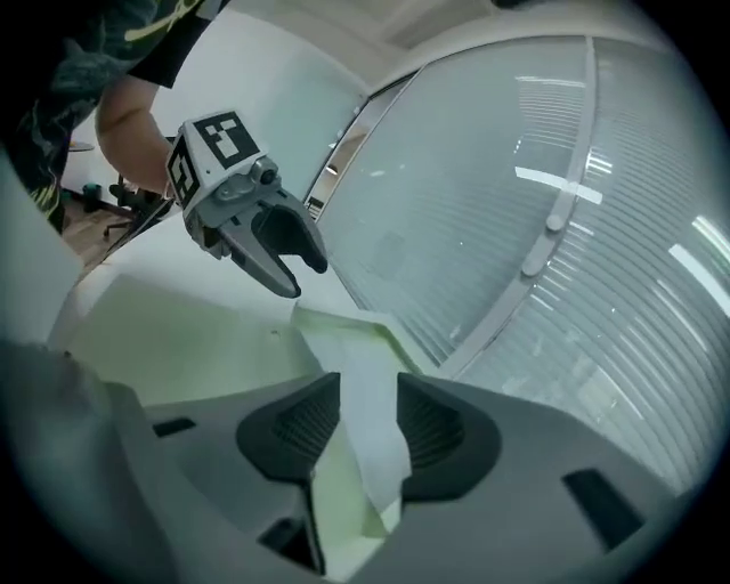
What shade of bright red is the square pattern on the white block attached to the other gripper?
It isn't red; it's black.

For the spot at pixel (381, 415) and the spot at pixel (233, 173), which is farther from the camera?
spot at pixel (381, 415)

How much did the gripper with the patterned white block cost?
Can't tell from the photo.

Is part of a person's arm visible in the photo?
Yes, at the upper left.

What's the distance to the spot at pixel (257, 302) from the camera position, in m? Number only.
0.315

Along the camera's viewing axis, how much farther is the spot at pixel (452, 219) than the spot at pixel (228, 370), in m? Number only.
0.238

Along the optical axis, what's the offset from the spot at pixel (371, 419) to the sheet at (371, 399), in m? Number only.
0.031

